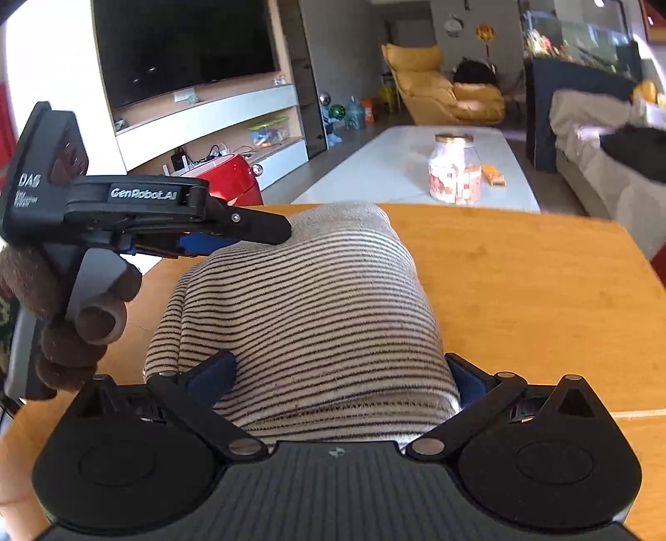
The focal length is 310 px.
- farther one between the television near (182,45) and pixel (519,82): pixel (519,82)
- distance from the television near (182,45) to pixel (132,337): 200.9 centimetres
- real distance pixel (510,96) to pixel (568,301): 462.4 centimetres
- pixel (97,304) depth estimate: 12.4 centimetres
- closer to viewer pixel (523,80) vs pixel (568,301): pixel (568,301)
- pixel (132,337) distance from lens: 24.7 centimetres
